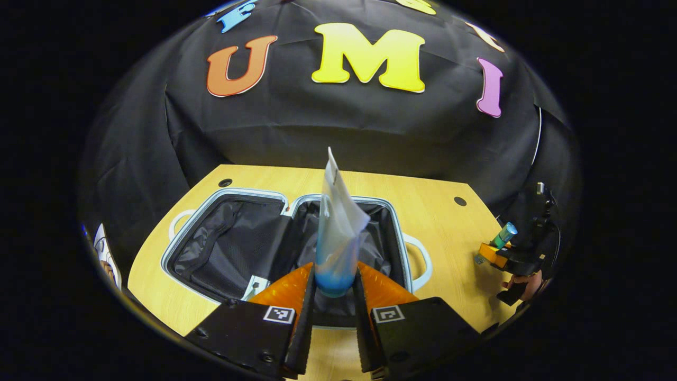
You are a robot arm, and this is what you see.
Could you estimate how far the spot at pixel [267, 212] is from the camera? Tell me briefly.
The depth is 0.339 m.
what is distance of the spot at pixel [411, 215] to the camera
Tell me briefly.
Its depth is about 0.434 m.
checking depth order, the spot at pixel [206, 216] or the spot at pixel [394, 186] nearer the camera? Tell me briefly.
Closer: the spot at pixel [206, 216]
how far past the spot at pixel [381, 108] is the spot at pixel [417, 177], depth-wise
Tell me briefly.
0.161 m farther.
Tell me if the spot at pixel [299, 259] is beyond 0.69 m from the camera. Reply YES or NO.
NO
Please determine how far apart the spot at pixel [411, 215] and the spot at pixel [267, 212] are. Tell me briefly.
approx 0.373 m
